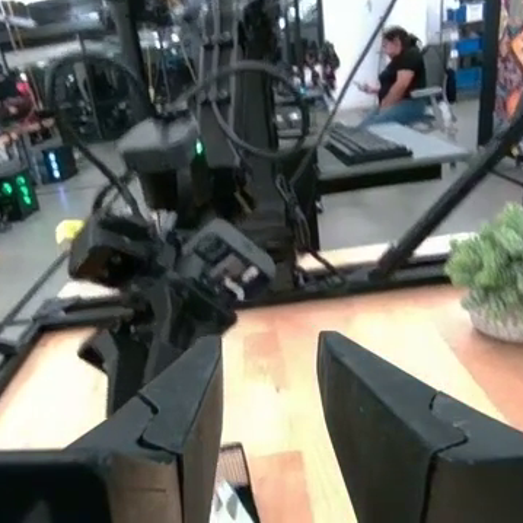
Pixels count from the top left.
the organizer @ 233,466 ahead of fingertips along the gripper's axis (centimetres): 20.8
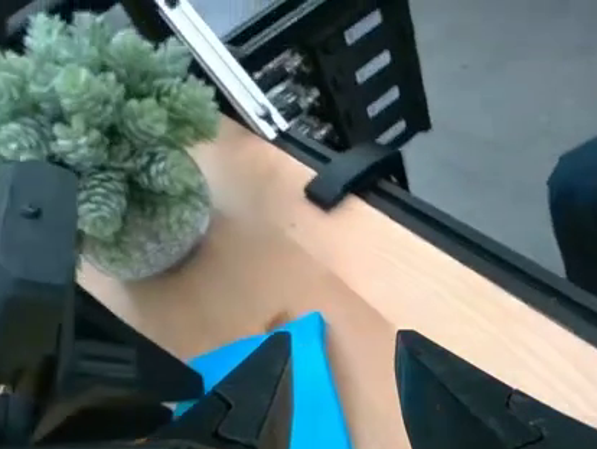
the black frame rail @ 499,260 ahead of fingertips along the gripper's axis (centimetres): 10.6
